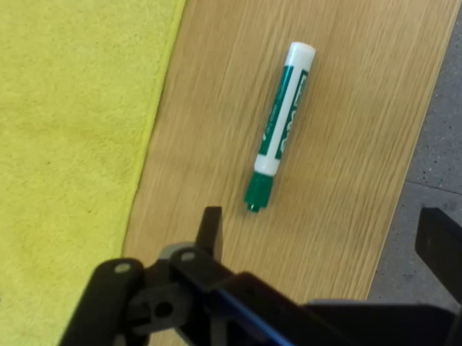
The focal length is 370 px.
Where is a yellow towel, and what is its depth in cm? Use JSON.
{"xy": [41, 137], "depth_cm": 25.2}
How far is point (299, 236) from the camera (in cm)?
28.2
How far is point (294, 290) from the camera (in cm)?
28.7
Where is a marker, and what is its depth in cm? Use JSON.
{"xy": [280, 118], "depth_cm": 25.7}
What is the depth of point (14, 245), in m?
0.26
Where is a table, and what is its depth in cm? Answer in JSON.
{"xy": [345, 137], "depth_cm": 27.6}
